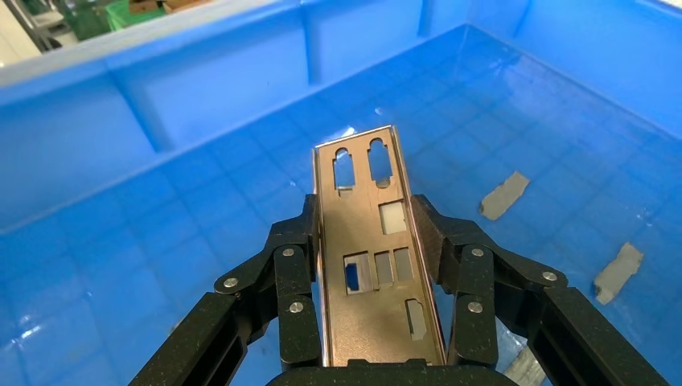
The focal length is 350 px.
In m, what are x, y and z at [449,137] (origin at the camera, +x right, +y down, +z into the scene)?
(0.079, -0.044, 0.257)

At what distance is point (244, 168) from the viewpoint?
0.236m

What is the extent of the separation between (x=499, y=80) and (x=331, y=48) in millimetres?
146

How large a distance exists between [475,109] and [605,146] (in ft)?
0.311

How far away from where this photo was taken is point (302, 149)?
24.6cm

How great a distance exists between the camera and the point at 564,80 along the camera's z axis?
296 mm

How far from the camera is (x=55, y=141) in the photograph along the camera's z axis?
189mm

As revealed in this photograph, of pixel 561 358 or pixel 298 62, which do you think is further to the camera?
pixel 298 62

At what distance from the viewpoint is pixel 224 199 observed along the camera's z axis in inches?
8.68

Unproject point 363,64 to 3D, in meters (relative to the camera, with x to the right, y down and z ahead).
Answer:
(0.019, -0.112, 0.295)

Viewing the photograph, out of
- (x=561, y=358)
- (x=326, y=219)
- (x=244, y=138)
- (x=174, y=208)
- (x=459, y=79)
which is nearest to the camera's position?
(x=561, y=358)

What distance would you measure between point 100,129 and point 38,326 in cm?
10.8

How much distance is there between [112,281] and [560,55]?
1.211 feet

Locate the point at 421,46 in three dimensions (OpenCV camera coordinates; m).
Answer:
(0.074, -0.141, 0.324)

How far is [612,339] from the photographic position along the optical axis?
0.269ft

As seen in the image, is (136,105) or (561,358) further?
(136,105)

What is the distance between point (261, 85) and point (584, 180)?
23.0 centimetres

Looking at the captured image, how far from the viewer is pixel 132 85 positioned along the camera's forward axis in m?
0.194

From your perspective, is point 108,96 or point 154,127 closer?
point 108,96

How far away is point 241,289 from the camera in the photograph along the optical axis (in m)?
0.105

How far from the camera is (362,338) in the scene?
0.436 ft

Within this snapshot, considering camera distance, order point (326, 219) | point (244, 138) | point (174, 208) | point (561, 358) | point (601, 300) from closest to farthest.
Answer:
point (561, 358) → point (326, 219) → point (601, 300) → point (174, 208) → point (244, 138)

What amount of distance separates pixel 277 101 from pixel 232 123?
3.8 centimetres
